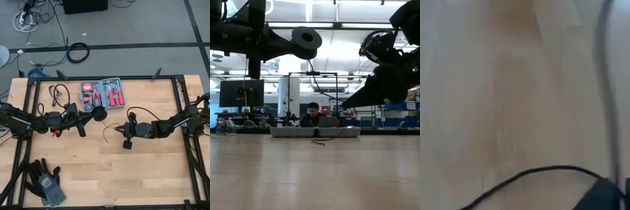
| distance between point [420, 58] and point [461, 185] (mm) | 122 |
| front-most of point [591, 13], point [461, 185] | point [461, 185] |
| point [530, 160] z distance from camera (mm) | 204 |
